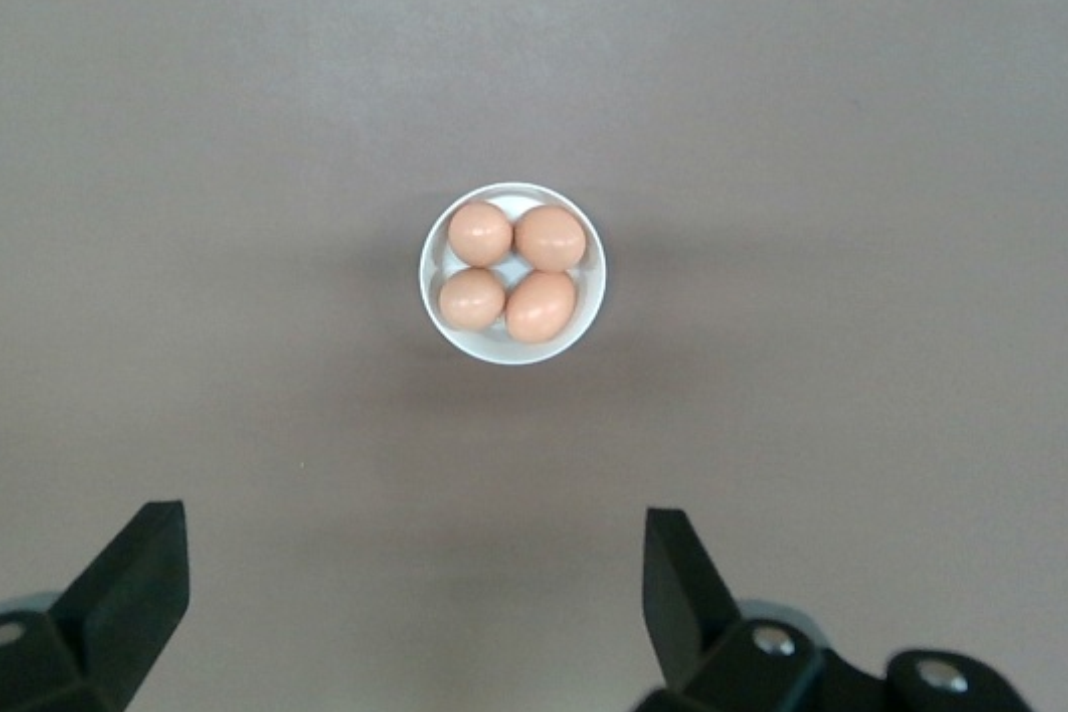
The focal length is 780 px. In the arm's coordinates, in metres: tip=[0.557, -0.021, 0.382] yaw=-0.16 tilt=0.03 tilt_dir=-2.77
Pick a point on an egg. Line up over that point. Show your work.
Egg: pixel (479, 236)
Where the gripper would land: (465, 264)
Error right in the image: about 0.010 m
Error up in the image: about 0.020 m
Image right, in the arm's axes = (cos(yaw), sin(yaw)) = (cos(-0.16), sin(-0.16)) = (0.987, -0.159)
Image up, in the arm's axes = (-sin(yaw), cos(yaw)) = (0.159, 0.987)
Move = error right * image right + error up * image up = 0.010 * (0.987, -0.159) + 0.020 * (0.159, 0.987) = (0.013, 0.018) m
New position = tip + move = (0.557, -0.021) + (0.013, 0.018) = (0.570, -0.003) m
Length of the move = sqrt(0.013^2 + 0.018^2) = 0.022 m
Lined up before the move (within 0.02 m)? 0.022 >= 0.02, so no
